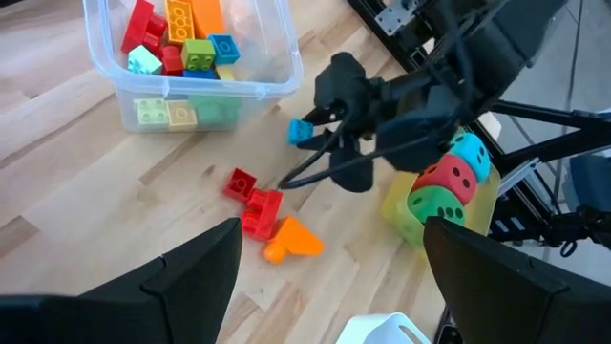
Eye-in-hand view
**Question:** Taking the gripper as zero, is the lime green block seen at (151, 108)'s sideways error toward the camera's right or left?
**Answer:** Left

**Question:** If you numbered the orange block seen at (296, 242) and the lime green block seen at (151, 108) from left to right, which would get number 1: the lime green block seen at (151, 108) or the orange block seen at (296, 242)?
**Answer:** The lime green block

